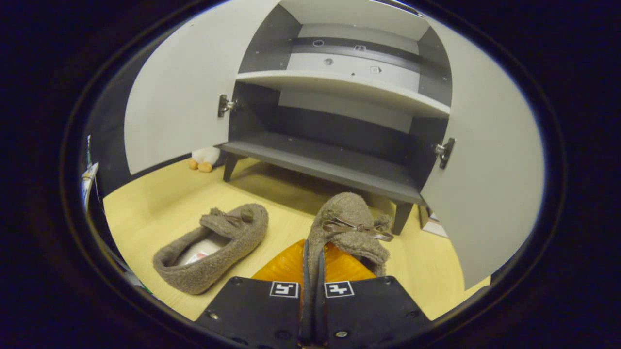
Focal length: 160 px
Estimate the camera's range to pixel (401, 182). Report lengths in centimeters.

~30.5 cm.

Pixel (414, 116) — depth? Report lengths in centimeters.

~36.7 cm.

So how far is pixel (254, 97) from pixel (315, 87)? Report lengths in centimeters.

~17.5 cm.

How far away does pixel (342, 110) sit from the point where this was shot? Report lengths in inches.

~18.4 in.

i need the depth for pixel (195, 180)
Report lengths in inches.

~14.6 in.

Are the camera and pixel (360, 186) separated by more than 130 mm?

Yes.

